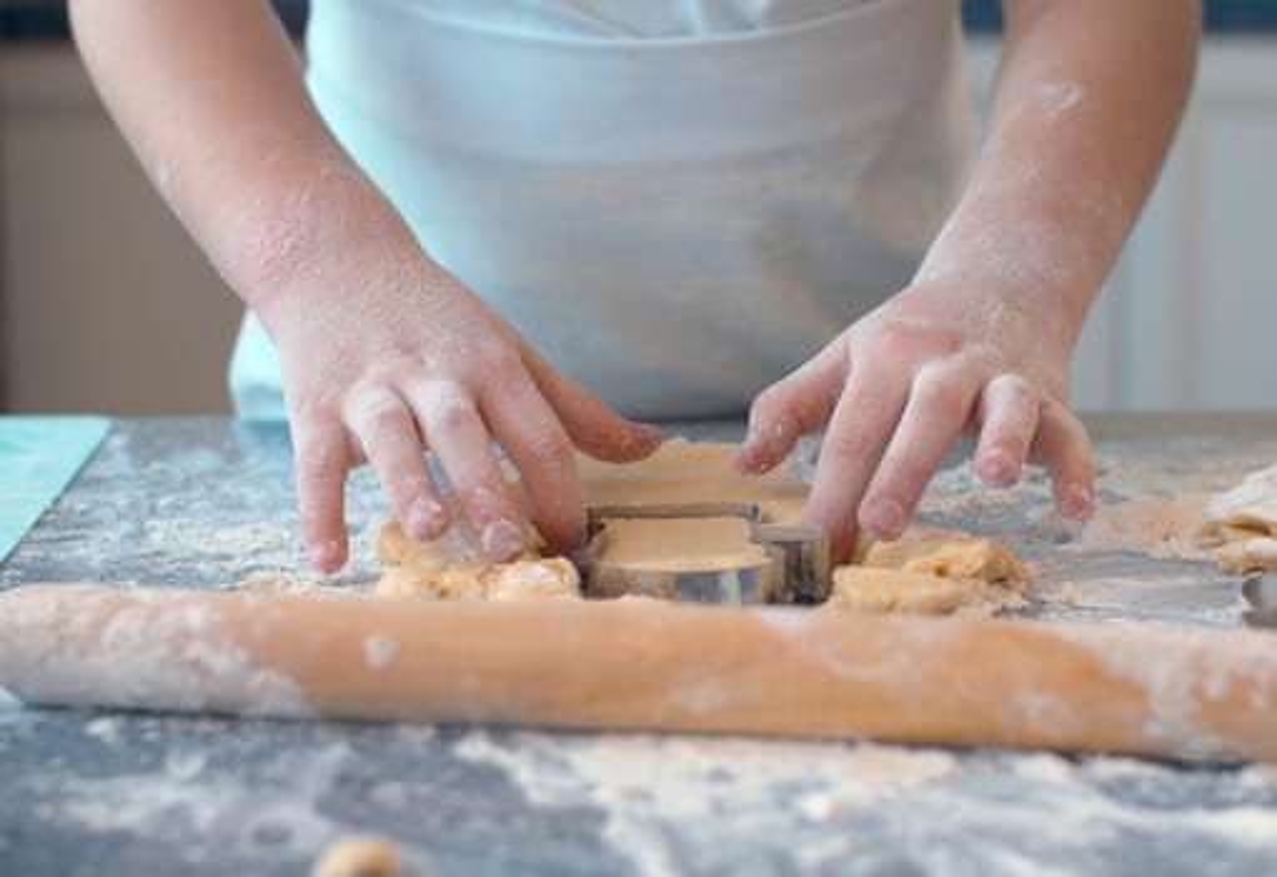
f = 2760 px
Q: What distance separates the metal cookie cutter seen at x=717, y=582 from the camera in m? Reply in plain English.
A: It's 0.838m away.
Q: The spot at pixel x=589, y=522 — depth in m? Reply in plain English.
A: 0.908m.
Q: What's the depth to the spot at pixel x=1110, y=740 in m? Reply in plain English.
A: Close to 0.752m.
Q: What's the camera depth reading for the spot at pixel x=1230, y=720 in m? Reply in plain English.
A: Roughly 0.748m from the viewpoint.
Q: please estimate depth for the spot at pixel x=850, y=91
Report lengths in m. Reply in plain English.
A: 1.113m from the camera.
